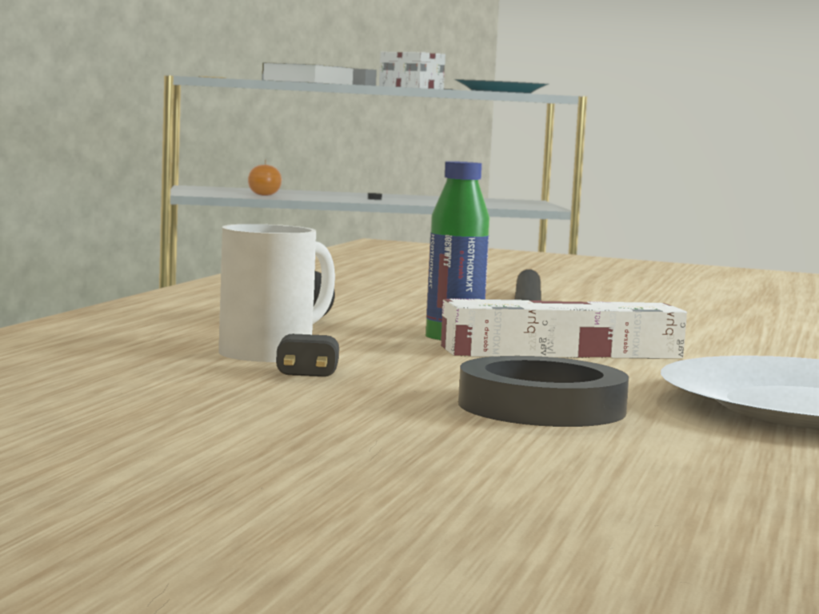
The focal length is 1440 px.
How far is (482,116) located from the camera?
21.683 ft

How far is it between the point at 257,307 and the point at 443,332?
0.168 meters

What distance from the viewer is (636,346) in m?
1.123

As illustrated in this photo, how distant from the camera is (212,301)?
51.97 inches

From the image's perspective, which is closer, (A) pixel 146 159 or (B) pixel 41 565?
(B) pixel 41 565

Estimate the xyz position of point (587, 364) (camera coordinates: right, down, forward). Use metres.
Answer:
(0.118, 0.038, 0.955)

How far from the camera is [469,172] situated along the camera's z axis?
1.151m

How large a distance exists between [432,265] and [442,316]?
2.11 inches

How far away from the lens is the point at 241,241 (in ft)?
3.370

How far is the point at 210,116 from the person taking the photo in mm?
5298

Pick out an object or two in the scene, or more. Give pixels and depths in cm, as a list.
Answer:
- bottle [457,243]: 115.0 cm
- charger [307,355]: 98.7 cm

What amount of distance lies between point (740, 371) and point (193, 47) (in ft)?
14.407

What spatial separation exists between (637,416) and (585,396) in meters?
0.056

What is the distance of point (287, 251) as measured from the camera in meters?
1.028

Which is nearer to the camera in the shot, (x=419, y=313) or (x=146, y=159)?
(x=419, y=313)

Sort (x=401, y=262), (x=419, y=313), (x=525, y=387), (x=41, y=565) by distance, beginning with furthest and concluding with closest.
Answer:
(x=401, y=262) > (x=419, y=313) > (x=525, y=387) > (x=41, y=565)

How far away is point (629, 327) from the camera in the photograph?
1.119 metres

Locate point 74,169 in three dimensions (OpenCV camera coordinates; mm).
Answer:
(-1124, -463, 4847)
